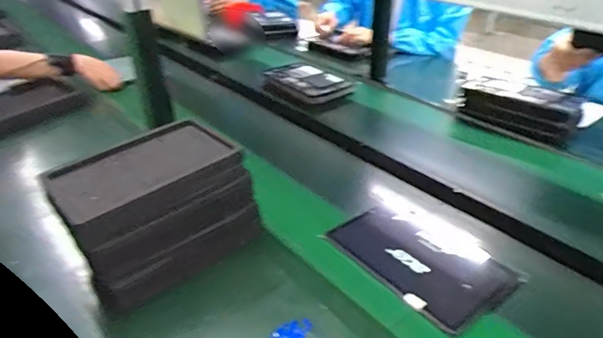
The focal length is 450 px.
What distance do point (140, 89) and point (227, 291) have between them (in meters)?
1.016

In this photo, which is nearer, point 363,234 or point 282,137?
point 363,234

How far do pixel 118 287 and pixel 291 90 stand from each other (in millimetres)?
820

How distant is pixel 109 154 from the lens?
0.698 m

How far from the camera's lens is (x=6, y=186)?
0.939 metres

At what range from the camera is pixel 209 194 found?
2.123ft

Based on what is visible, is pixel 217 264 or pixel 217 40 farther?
pixel 217 40

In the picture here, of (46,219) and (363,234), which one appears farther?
(46,219)

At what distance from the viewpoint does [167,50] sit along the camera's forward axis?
5.719ft

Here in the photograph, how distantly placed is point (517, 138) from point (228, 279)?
2.585ft

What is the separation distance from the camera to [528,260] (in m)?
0.680

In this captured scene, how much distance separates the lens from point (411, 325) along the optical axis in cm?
59.1

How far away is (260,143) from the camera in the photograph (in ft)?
3.938

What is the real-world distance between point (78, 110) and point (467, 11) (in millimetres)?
1291

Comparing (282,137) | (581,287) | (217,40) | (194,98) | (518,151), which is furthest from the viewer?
(217,40)

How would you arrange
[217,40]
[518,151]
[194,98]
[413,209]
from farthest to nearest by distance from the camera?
1. [217,40]
2. [194,98]
3. [518,151]
4. [413,209]

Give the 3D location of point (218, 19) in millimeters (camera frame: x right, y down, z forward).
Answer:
(-393, -709, 2106)

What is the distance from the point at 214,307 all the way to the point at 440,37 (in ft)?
4.422

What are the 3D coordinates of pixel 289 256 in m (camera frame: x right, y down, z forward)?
(-0.019, 0.135, 0.686)

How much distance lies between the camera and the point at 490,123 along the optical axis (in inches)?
43.37

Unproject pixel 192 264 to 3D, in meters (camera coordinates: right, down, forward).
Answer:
(-0.164, 0.143, 0.670)

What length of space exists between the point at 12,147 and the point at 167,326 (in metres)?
0.857

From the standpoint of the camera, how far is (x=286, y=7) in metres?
2.250
